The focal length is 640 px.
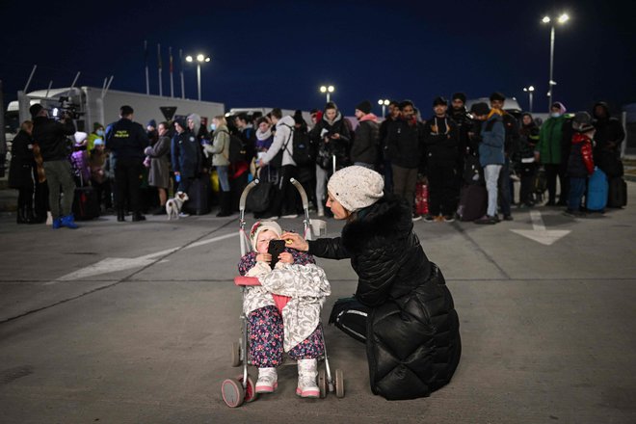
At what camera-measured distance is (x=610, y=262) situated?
299 inches

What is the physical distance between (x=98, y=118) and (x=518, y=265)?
17525 mm

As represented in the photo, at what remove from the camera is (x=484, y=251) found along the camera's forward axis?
8391 millimetres

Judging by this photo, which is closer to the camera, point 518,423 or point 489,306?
point 518,423

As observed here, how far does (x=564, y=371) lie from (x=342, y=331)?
5.35 feet

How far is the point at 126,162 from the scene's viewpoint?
11.9 m

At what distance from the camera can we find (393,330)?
12.6ft

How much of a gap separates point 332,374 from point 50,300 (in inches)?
139

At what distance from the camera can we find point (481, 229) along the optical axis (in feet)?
33.5

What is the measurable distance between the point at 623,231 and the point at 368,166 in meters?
4.22

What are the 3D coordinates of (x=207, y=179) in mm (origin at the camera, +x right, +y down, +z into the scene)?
(-2314, -677, 13398)

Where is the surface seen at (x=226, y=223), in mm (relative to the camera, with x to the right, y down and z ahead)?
(-1683, 205, 11805)

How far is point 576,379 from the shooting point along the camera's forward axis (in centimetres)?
412

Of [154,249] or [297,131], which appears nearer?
[154,249]

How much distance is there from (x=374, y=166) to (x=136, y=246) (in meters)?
4.46

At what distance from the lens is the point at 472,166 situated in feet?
35.8

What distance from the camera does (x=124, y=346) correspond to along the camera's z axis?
497 cm

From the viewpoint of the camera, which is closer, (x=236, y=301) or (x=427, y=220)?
(x=236, y=301)

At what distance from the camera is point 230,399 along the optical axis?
3.80m

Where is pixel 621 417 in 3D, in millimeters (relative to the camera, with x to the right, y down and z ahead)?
(1688, 1146, 3559)

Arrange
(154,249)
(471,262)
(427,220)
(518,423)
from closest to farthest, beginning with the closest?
(518,423) → (471,262) → (154,249) → (427,220)

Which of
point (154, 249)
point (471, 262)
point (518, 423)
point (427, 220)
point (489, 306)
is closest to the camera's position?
point (518, 423)

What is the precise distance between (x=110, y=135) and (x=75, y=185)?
3.99ft
